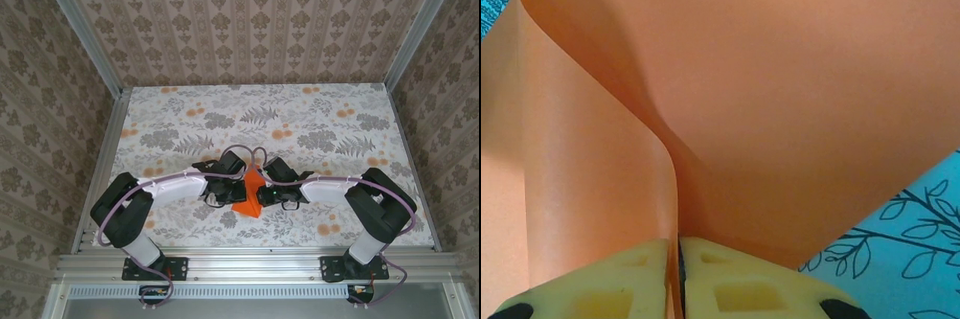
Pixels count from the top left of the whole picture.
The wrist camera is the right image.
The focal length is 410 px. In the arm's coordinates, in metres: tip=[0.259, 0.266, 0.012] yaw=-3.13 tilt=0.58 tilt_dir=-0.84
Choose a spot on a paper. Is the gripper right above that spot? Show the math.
Paper: pixel (803, 59)
Spot straight below the gripper: (678, 252)
Error right in the picture ~ 0.029 m
Error up in the picture ~ 0.044 m
Picture right, in the arm's axes = (cos(yaw), sin(yaw)) = (cos(-3.13), sin(-3.13)) = (-1.000, -0.012)
Picture up, in the arm's axes = (-sin(yaw), cos(yaw)) = (0.012, -1.000)
Move = error right * picture right + error up * picture up = 0.029 * (-1.000, -0.012) + 0.044 * (0.012, -1.000) = (-0.028, -0.044) m
Target = tip + move = (0.259, 0.266) + (-0.028, -0.044) = (0.231, 0.222) m
Length of the move = sqrt((-0.028)**2 + (-0.044)**2) = 0.052 m
Lined up (within 0.02 m)? 0.052 >= 0.02, so no
